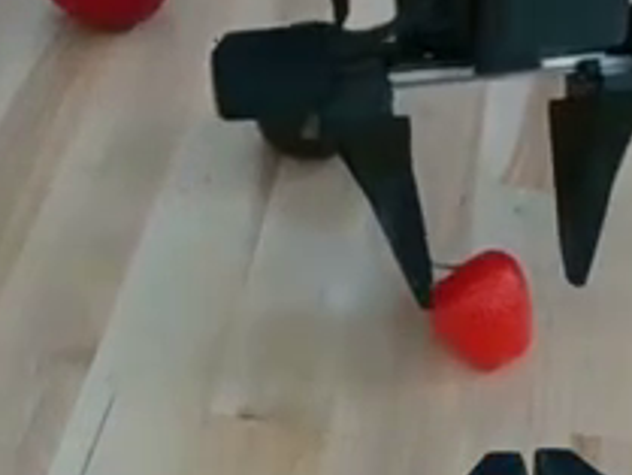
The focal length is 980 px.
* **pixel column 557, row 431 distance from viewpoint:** 350 millimeters
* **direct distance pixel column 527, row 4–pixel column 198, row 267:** 177 millimeters
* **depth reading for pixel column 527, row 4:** 286 millimeters
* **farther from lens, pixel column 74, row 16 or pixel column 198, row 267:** pixel column 74, row 16
